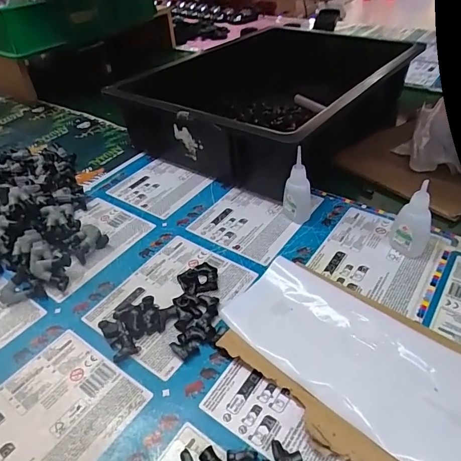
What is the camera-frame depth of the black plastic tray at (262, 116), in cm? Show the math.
Edges: (138, 149), (424, 45)
Real size across the line of sight ≈ 47.1 cm
Size in the image = √((424 − 138)² + (149 − 45)²) = 304 px
Focal length ≈ 380 px
Depth = focal length × real size ÷ size in the image = 380 × 47.1 ÷ 304 = 58.9 cm
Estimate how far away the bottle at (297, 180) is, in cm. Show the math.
Edges: (298, 145), (298, 224)
Real size across the line of sight ≈ 8.5 cm
Size in the image = 224 − 145 = 79 px
Depth = focal length × real size ÷ size in the image = 380 × 8.5 ÷ 79 = 40.9 cm
